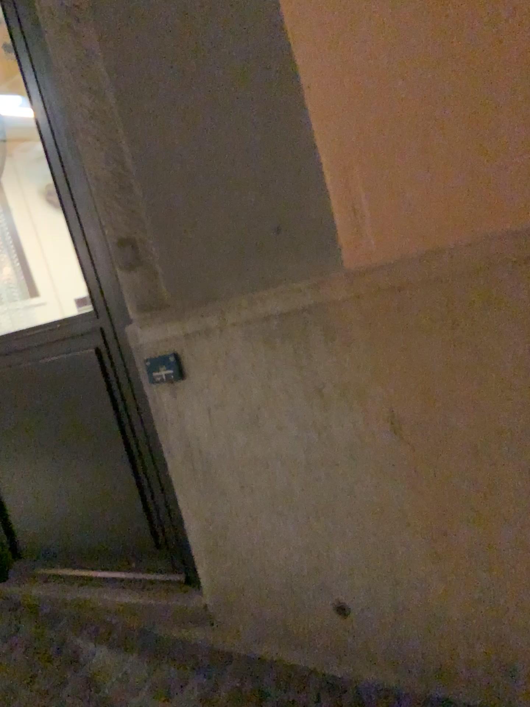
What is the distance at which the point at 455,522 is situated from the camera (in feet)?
4.14

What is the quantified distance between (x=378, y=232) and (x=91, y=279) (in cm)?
85

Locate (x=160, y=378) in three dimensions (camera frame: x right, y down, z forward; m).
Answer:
(-0.27, 0.09, 1.55)

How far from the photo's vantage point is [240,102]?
1.29m

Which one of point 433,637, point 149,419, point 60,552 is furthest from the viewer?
point 60,552

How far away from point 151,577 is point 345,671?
0.66m

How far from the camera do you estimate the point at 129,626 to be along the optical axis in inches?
71.4

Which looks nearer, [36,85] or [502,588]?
[502,588]

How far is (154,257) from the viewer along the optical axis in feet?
4.91

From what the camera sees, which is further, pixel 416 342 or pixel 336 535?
pixel 336 535

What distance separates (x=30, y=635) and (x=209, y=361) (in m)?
1.15

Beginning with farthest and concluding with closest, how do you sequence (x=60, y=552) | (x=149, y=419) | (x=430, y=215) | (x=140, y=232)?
1. (x=60, y=552)
2. (x=149, y=419)
3. (x=140, y=232)
4. (x=430, y=215)

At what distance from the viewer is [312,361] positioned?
1.33m

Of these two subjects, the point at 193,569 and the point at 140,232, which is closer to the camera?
the point at 140,232

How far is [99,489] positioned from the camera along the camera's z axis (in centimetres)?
186

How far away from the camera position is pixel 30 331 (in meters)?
1.85

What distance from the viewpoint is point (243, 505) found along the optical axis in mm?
1526

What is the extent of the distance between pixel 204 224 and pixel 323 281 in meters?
0.34

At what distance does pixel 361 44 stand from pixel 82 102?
0.74 metres

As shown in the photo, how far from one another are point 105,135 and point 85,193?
17 cm

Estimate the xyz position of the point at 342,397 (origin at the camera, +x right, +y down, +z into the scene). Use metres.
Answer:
(0.17, 0.12, 1.31)

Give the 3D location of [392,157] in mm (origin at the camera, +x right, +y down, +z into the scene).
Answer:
(252, -370, 1164)

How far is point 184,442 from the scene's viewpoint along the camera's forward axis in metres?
1.58
